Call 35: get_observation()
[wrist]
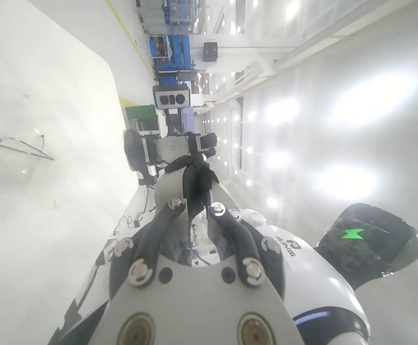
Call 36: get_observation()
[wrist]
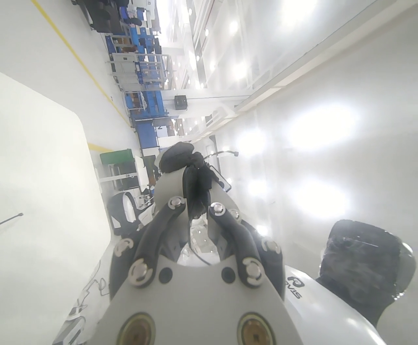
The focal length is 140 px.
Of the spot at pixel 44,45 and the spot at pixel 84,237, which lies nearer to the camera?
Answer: spot at pixel 84,237
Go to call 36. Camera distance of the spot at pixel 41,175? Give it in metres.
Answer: 0.38
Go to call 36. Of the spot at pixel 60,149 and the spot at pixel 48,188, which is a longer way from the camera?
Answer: spot at pixel 60,149
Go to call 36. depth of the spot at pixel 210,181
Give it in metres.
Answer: 0.12
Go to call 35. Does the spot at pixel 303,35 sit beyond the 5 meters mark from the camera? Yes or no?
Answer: No.
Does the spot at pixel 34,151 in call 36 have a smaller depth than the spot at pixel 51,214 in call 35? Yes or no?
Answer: No.
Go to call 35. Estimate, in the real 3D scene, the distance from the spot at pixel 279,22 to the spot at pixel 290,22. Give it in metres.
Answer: 0.35
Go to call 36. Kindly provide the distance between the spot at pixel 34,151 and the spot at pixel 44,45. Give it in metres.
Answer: 2.22
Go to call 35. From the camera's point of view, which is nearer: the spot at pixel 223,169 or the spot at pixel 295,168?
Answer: spot at pixel 295,168
